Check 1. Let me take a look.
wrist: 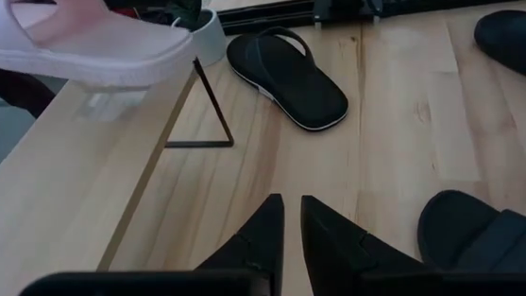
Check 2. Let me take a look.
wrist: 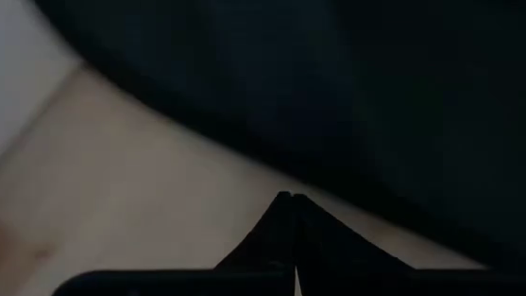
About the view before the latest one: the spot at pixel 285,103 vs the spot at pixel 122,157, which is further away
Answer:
spot at pixel 285,103
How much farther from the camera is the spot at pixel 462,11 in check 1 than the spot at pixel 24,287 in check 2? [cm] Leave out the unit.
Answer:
41.5
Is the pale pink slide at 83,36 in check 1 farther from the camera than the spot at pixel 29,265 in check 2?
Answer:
yes
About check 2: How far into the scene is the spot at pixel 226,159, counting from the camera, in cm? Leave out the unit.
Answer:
12.2
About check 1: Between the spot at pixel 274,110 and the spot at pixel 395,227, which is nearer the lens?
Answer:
spot at pixel 395,227
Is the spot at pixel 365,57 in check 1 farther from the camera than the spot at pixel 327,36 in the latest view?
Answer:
yes
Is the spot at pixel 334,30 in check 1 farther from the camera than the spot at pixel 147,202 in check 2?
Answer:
yes
